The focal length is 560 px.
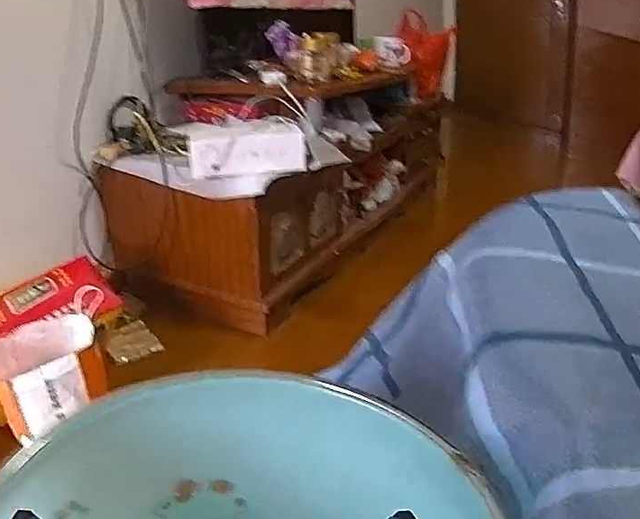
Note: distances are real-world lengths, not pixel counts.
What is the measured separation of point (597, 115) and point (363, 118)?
2232 millimetres

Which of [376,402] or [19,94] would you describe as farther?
[19,94]

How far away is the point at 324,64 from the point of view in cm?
144.2

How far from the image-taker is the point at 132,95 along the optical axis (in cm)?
143.2

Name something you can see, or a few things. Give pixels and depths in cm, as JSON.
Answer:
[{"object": "pale blue bowl", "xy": [120, 450], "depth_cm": 25.7}]

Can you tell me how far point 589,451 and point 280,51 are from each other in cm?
158.6

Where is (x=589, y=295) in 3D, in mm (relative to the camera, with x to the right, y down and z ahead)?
(183, 16, 346)

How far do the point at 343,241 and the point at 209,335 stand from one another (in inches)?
19.80

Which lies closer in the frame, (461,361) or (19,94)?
(461,361)

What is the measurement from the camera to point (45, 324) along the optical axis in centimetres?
95.7

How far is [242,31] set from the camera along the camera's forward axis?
1540 mm

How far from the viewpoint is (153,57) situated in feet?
4.817

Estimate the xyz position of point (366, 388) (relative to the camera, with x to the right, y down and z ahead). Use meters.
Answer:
(0.042, 0.112, 0.482)

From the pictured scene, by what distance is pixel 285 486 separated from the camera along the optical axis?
0.294 m

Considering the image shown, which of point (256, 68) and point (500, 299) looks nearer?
point (500, 299)

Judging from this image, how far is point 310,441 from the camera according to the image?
0.276m

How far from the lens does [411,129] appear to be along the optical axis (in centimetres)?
203.9

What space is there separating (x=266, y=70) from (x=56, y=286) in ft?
2.687
